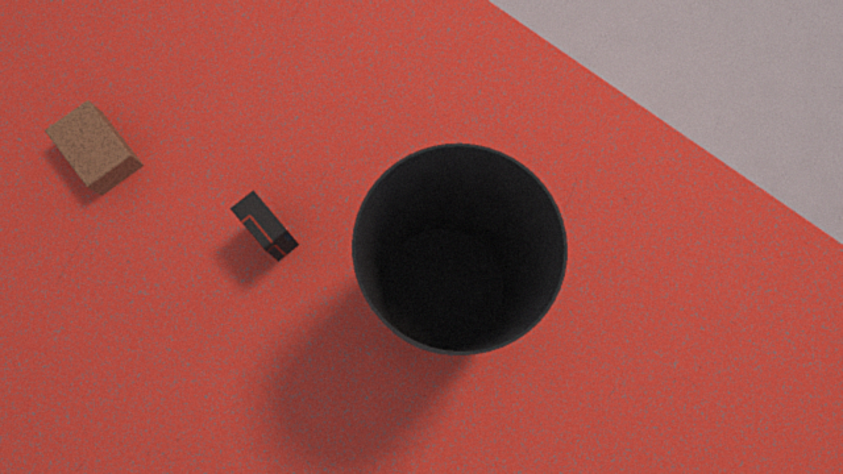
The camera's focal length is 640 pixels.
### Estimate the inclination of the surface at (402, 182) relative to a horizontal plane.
88 degrees.

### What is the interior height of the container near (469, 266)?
160 mm.

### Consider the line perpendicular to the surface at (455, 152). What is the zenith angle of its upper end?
87 degrees.

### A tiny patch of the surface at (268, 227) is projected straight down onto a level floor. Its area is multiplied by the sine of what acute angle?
90 degrees.

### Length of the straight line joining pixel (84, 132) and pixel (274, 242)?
173 mm.

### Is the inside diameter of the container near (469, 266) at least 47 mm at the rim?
Yes.

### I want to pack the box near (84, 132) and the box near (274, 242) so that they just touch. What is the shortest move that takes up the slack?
95 mm.

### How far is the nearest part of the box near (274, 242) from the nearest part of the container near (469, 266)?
63 mm.

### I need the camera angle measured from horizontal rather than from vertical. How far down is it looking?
78 degrees.

